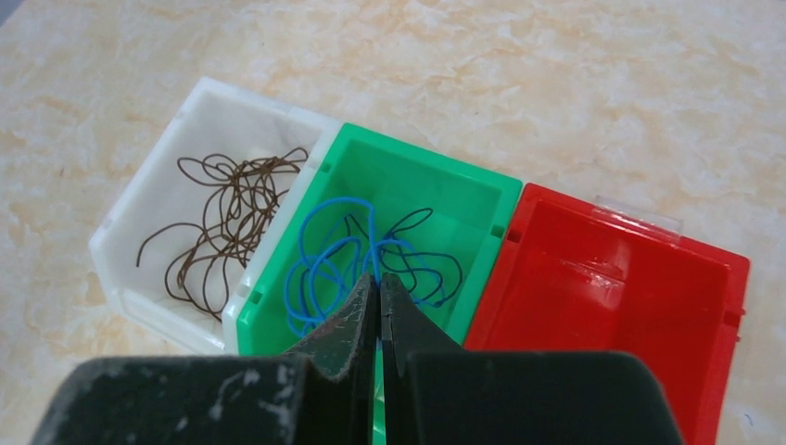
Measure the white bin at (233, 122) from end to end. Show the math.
Physical size ~ 18.0 cm
Edges: (149, 327), (256, 94)
Apparent size = sqrt((256 - 149)**2 + (327 - 94)**2) = 256 px
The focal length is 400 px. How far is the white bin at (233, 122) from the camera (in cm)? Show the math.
Distance = focal length * physical size / apparent size = 400 * 18.0 / 256 = 28.1 cm
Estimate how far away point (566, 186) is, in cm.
31.1
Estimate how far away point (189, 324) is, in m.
0.27
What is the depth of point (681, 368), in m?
0.21
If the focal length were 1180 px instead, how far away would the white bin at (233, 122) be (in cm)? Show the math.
Distance = focal length * physical size / apparent size = 1180 * 18.0 / 256 = 83.0 cm
